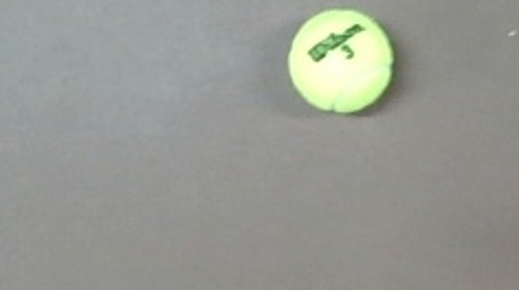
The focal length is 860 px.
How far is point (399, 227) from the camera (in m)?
0.625
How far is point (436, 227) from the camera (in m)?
0.625
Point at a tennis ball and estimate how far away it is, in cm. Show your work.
Pixel: (341, 56)
Opposite edges: (340, 9), (340, 113)
Span in pixels = 113 - 9 = 104 px
Physical span ≈ 6.7 cm
Depth = focal length × physical span / span in pixels = 860 × 6.7 / 104 = 55.4 cm
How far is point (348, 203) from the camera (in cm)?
62.4
